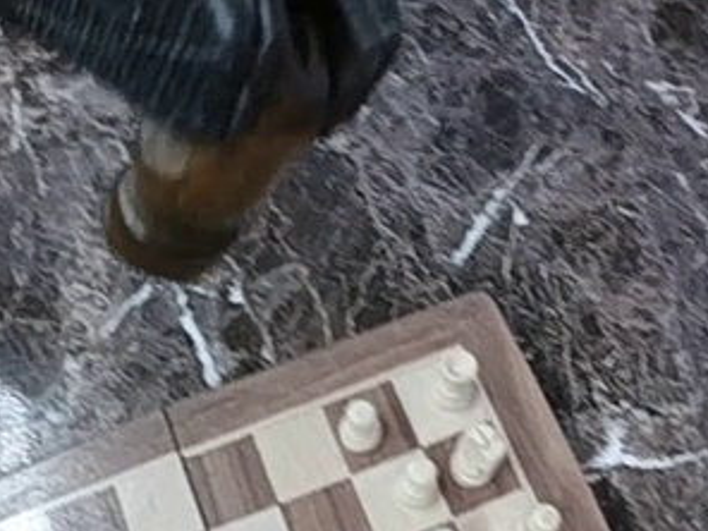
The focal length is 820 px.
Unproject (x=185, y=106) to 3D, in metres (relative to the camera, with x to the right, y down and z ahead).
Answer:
(-0.015, -0.014, 0.071)

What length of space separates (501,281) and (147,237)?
0.999 ft

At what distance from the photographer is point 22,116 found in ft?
1.410

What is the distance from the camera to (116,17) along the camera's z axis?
0.074m

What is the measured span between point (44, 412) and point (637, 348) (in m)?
0.271

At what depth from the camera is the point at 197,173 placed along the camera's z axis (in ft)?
0.250

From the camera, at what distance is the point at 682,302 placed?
370mm

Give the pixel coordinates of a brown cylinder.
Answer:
[197,187]

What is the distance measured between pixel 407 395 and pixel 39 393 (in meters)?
0.167

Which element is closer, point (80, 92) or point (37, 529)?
point (37, 529)

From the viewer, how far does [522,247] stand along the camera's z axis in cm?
38.4

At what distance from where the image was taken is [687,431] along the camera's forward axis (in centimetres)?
34.0

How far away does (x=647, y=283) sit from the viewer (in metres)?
0.376

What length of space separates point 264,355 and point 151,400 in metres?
0.054

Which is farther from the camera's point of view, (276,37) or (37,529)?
(37,529)

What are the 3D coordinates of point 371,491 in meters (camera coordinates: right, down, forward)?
(0.007, 0.086, 0.304)

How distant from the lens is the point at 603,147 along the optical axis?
414 mm
